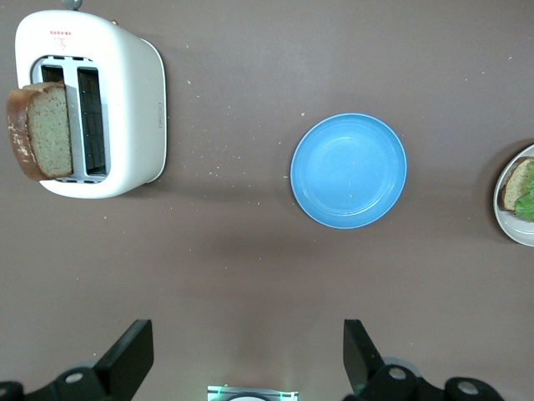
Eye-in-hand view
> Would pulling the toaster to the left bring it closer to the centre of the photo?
no
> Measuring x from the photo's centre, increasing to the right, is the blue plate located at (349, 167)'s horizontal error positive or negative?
positive
